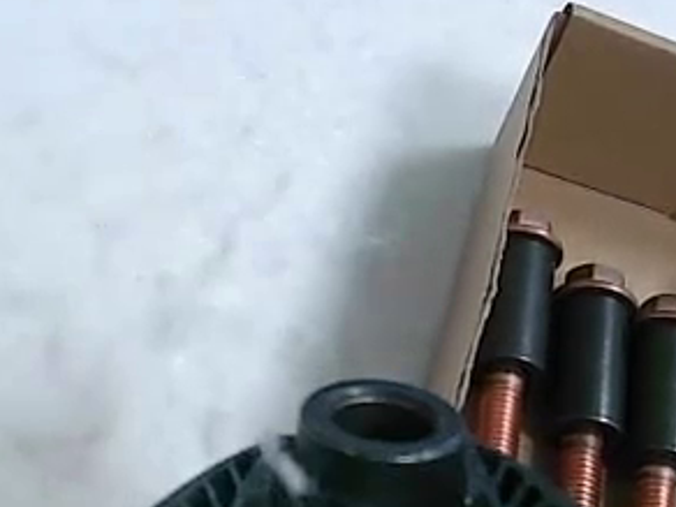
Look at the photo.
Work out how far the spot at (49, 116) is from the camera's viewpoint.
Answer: Looks like 25.8 centimeters.
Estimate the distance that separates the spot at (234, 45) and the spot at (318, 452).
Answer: My estimate is 18.7 centimeters.
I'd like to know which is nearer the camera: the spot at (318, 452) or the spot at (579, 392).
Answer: The closer one is the spot at (318, 452).
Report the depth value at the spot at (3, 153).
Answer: Looks like 24.9 centimeters.
